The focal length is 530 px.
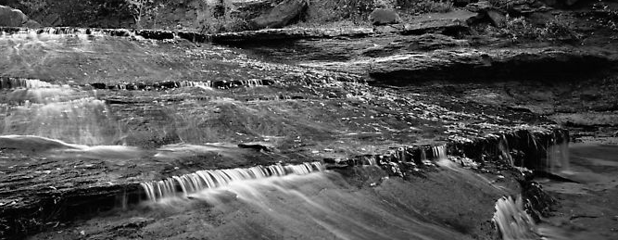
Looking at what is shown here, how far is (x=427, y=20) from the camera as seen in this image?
10882 millimetres

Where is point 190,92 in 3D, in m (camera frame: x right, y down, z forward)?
(-1.58, -0.37, 6.96)

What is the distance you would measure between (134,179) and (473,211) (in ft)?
9.51

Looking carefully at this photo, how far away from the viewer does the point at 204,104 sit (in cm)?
649

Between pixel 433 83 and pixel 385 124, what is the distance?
9.94ft

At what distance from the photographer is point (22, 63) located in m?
6.96

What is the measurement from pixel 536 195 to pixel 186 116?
12.7 ft

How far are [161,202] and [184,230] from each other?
436mm

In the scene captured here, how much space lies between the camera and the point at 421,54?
9.62 meters

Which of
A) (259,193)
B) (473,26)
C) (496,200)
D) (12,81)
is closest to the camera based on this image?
(259,193)

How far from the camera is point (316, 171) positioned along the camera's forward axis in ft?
16.0

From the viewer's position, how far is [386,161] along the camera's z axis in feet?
17.3

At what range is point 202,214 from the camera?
3.81 meters

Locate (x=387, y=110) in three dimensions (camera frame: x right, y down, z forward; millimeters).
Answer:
(1084, -131, 7451)

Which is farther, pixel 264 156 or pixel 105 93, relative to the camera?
pixel 105 93

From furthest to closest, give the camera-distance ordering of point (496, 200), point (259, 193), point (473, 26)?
point (473, 26)
point (496, 200)
point (259, 193)

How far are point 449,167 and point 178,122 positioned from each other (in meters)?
2.96

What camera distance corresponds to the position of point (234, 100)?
6824mm

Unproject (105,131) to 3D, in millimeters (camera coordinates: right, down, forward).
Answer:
(-2161, 120, 5479)

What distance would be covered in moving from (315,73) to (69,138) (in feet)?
14.4

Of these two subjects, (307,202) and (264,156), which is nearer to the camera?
(307,202)

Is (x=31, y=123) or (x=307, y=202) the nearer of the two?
(x=307, y=202)

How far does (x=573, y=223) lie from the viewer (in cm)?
536
